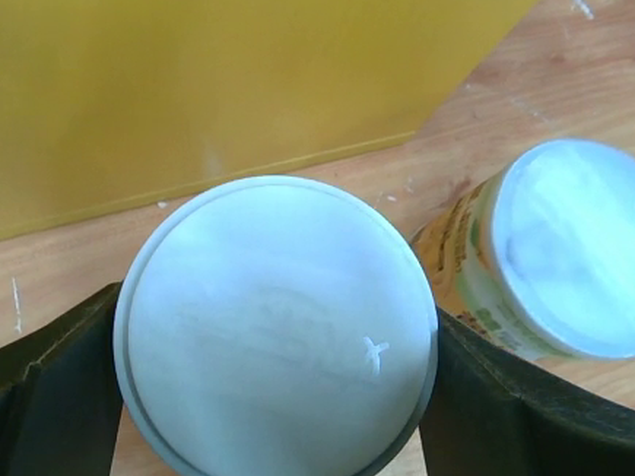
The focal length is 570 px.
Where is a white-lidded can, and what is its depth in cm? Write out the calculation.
Position in the image: (565, 257)
Edges: (501, 173), (630, 357)
Apparent size = sqrt((630 - 501)^2 + (357 - 173)^2) = 225 px
Actual size: about 7.0 cm
Depth = focal length * actual size / apparent size = 570 * 7.0 / 225 = 17.7 cm
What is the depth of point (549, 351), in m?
0.19
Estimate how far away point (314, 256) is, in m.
0.12
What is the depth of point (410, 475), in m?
0.24
